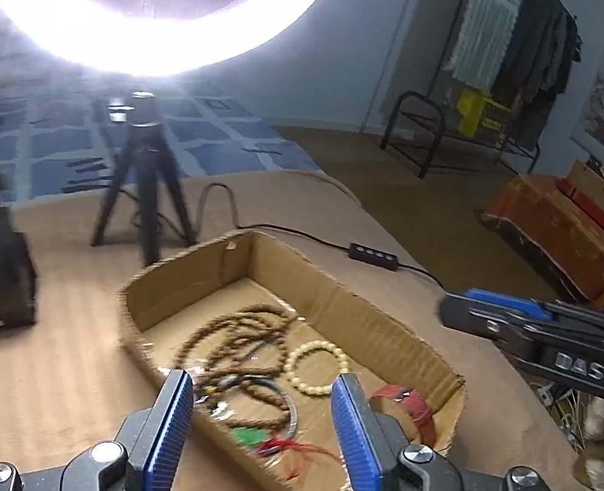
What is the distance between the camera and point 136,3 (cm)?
roughly 21.4 centimetres
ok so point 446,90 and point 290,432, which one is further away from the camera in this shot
point 446,90
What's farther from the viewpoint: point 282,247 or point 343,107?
point 343,107
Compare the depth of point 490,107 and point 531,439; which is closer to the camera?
point 531,439
